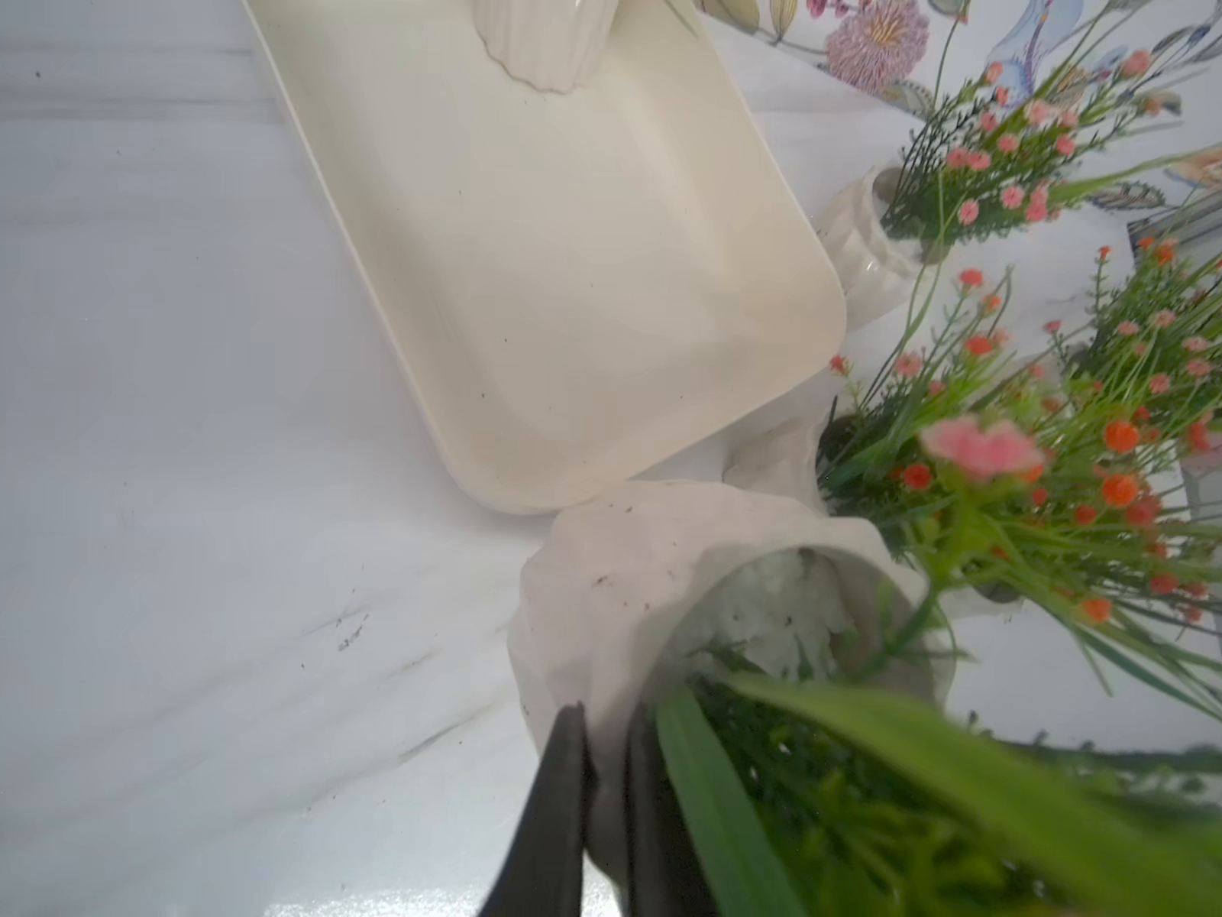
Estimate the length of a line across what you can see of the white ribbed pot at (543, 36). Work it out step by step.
Actual size ≈ 8.1 cm
Edge pixels: (486, 46), (604, 46)
Size in the image = 604 − 486 = 118 px
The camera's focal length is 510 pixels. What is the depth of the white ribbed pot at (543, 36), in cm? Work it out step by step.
Distance from the camera = focal length × actual size ÷ size in the image = 510 × 8.1 ÷ 118 = 35.0 cm
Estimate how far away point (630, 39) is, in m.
0.359
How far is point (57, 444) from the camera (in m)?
0.232
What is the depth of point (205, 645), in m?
0.234
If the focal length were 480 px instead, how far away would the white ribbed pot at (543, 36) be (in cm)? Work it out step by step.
Distance from the camera = focal length × actual size ÷ size in the image = 480 × 8.1 ÷ 118 = 32.9 cm
